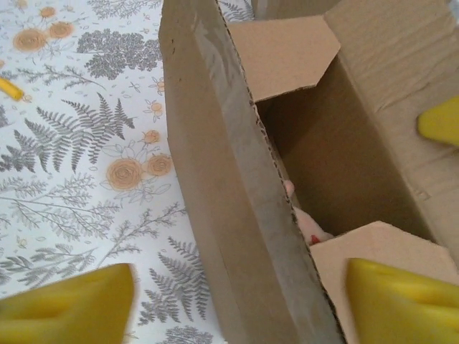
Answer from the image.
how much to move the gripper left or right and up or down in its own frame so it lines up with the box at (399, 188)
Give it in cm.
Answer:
Right: 11.3 centimetres, then down: 2.1 centimetres.
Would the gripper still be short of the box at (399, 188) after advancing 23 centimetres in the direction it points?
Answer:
No.
